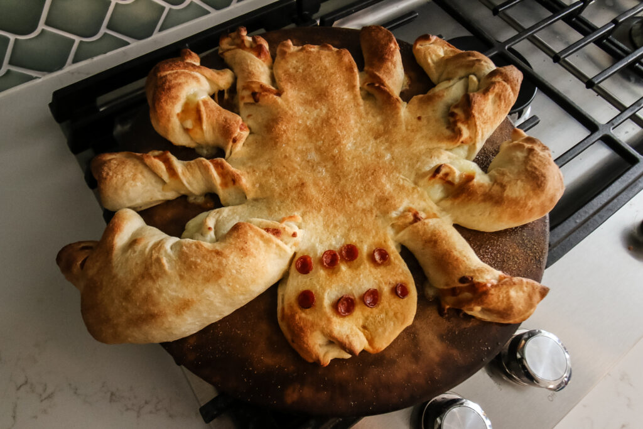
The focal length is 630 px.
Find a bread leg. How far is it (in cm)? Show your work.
Pixel: (162, 179)
Edges: (94, 176), (243, 181)
Size in pixels = √((243 - 94)² + (181 - 176)²) = 149 px
True size ≈ 12.2 cm
Depth = focal length × true size / size in pixels = 630 × 12.2 / 149 = 51.6 cm
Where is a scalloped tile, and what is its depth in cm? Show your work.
Pixel: (42, 51)
Edges: (10, 56), (71, 47)
Size in pixels = √((71 - 10)² + (56 - 47)²) = 62 px
True size ≈ 6.3 cm
Depth = focal length × true size / size in pixels = 630 × 6.3 / 62 = 64.0 cm
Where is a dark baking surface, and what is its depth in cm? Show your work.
Pixel: (365, 375)
Edges: (143, 217), (516, 326)
Size in pixels = √((516 - 143)² + (326 - 217)²) = 389 px
True size ≈ 30.4 cm
Depth = focal length × true size / size in pixels = 630 × 30.4 / 389 = 49.2 cm
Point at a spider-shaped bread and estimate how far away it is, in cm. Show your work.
Pixel: (316, 196)
Edges: (61, 250), (547, 154)
Size in pixels = √((547 - 61)² + (250 - 154)²) = 495 px
True size ≈ 40.8 cm
Depth = focal length × true size / size in pixels = 630 × 40.8 / 495 = 51.9 cm
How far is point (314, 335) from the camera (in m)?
0.47
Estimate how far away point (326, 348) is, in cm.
48.0
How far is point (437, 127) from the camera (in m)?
0.56
